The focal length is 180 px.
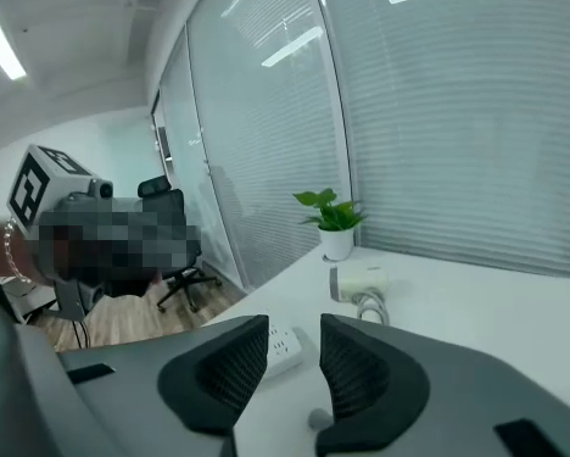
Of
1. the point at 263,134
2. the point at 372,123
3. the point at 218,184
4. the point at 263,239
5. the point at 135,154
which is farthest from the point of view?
the point at 135,154

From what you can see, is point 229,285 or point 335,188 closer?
point 335,188

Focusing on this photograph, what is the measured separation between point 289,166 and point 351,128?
0.318 m

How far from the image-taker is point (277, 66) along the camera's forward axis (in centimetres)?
58.0

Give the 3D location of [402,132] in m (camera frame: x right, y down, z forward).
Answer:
(0.316, -0.262, 0.406)

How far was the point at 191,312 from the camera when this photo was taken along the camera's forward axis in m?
1.603

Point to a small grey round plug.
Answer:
[320, 416]

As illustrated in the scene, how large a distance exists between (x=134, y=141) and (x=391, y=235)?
3.444 meters

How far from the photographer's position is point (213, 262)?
2163 millimetres

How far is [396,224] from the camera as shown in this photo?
0.514m

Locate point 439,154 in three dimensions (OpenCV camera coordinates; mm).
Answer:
(391, -190, 358)

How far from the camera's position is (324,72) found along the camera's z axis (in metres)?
0.473

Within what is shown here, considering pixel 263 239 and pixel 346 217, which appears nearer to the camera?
pixel 346 217

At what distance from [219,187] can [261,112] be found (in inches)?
27.23

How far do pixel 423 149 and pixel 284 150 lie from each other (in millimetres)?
525

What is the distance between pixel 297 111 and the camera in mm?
613

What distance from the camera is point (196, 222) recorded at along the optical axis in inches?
80.32

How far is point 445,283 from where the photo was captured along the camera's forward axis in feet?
1.072
